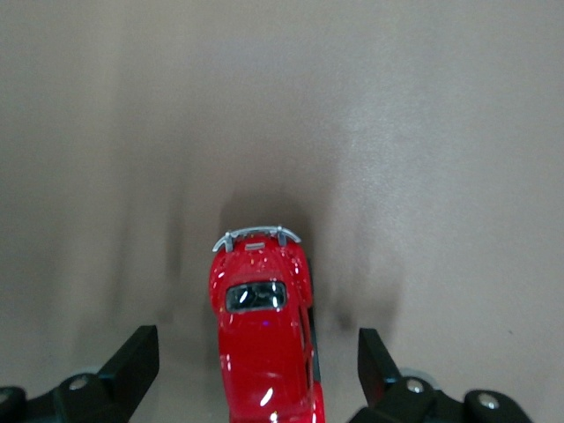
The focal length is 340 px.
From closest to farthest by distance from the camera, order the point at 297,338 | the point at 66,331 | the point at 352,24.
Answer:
the point at 297,338, the point at 352,24, the point at 66,331

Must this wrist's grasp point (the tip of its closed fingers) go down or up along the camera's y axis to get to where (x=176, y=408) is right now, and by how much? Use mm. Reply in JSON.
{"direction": "down", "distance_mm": 42}

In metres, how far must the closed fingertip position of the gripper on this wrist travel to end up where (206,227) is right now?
0.059

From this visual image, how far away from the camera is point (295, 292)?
0.443 feet

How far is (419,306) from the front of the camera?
166mm

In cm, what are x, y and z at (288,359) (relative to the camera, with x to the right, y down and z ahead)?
(0.2, 5.6, 13.0)

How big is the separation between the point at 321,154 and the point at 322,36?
2.09 inches

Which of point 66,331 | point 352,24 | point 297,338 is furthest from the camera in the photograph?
point 66,331

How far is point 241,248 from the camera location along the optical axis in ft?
0.467

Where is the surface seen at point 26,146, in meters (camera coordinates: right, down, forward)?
(-0.124, -0.032, 0.163)

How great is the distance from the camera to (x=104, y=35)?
15.6 cm

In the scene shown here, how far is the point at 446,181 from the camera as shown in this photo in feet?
0.523

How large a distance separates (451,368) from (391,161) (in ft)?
0.354

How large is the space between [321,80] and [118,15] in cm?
9.8

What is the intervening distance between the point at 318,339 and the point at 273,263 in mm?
59

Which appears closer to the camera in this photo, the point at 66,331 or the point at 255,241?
the point at 255,241

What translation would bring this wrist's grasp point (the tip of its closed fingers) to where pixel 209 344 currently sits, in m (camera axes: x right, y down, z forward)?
(-0.027, 0.007, 0.008)

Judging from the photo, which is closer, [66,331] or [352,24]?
[352,24]

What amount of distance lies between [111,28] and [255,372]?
16.4 centimetres

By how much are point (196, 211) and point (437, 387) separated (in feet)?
0.488

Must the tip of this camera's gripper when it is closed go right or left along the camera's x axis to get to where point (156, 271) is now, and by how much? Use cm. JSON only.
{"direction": "left", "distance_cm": 5.2}

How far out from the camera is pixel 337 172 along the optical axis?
0.160 m

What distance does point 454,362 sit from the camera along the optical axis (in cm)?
16.9

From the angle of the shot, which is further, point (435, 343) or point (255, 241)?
point (435, 343)

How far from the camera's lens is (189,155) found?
161mm

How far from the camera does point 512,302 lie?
0.165 m

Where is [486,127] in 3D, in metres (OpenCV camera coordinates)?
(0.093, -0.039, 0.156)
